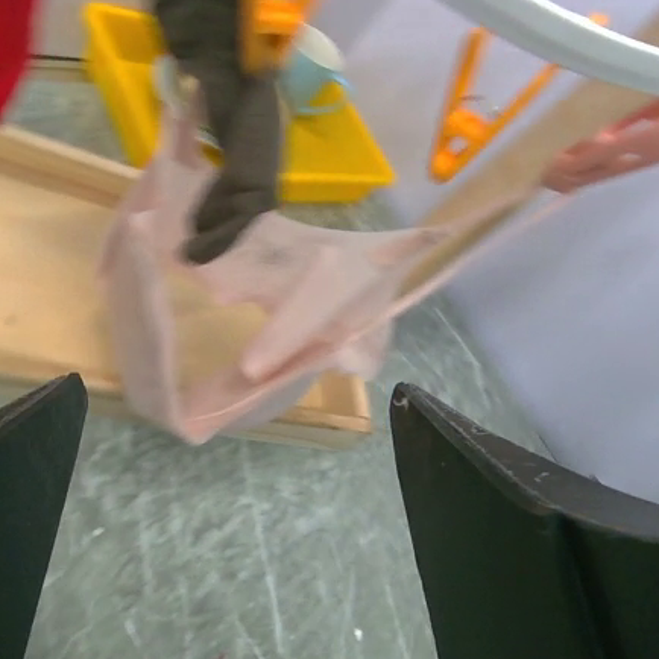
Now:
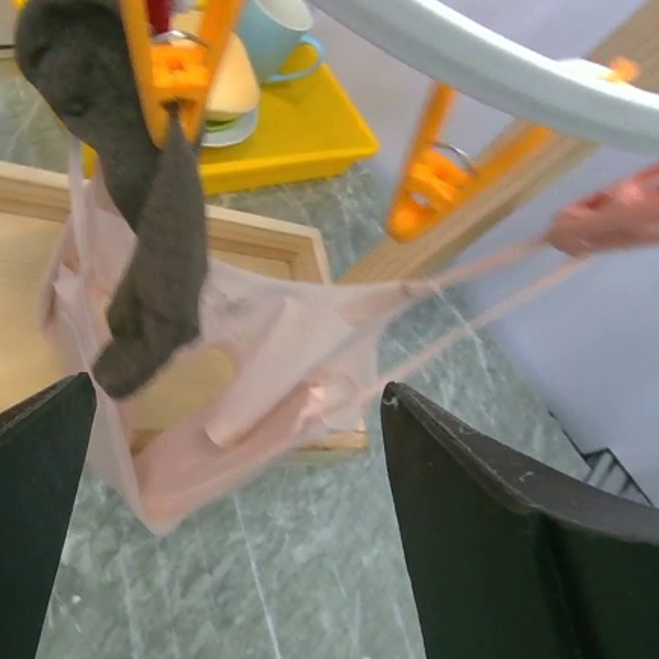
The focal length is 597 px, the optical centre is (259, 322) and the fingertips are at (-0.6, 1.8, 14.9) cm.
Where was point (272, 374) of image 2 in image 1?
[305, 313]
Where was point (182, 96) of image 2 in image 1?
[277, 32]
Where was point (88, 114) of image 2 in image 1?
[197, 55]
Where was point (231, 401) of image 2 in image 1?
[266, 339]
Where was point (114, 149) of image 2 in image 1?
[212, 82]
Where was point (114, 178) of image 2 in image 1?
[211, 105]
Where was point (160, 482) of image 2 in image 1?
[198, 408]
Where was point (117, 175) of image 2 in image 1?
[213, 103]
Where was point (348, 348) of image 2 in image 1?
[370, 299]
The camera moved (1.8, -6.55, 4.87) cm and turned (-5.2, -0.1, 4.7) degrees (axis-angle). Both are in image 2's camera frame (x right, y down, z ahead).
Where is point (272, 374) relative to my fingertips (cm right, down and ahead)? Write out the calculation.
Same point in image 1: (305, 313)
Lens distortion: small
With the camera's turn undone = (305, 313) rotated by (5.2, 0.1, -4.7) degrees = (303, 255)
Shift in y = 255 - 374 = -119 px
Pixels from centre = 255 - 322 = -67 px
Depth = (focal length · move down - pixels from centre · move ahead) / shift = (597 · (-6.55) - (-67) · 4.87) / (-119) = (-3910.35 - (-326.29)) / (-119) = -3584.06 / (-119) = 30.1 cm
Right of the camera = (x - centre x) · depth / focal length = (272 - 259) · 30.1 / 597 = 0.7 cm
Down from the camera = (y - centre y) · depth / focal length = (374 - 322) · 30.1 / 597 = 2.6 cm
Offset = (right, down, depth) - fingertips = (0.7, 2.6, 30.1) - (-0.6, 1.8, 14.9) = (1.3, 0.8, 15.2) cm
Would closing now pinch that exact spot? no
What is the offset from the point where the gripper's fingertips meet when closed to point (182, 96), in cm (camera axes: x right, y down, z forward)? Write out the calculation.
Same point in image 1: (277, 32)
Lens distortion: small
With the camera's turn undone = (277, 32) rotated by (5.2, 0.1, -4.7) degrees = (252, -39)
Shift in y = -39 - 96 = -135 px
Pixels from centre = -39 - 322 = -361 px
Depth = (focal length · move down - pixels from centre · move ahead) / shift = (597 · (-6.55) - (-361) · 4.87) / (-135) = (-3910.35 - (-1758.07)) / (-135) = -2152.28 / (-135) = 15.9 cm
Right of the camera = (x - centre x) · depth / focal length = (182 - 259) · 15.9 / 597 = -2.1 cm
Down from the camera = (y - centre y) · depth / focal length = (96 - 322) · 15.9 / 597 = -6.0 cm
Offset = (right, down, depth) - fingertips = (-2.1, -6.0, 15.9) - (-0.6, 1.8, 14.9) = (-1.5, -7.8, 1.0) cm
Would closing now pinch that exact spot? no
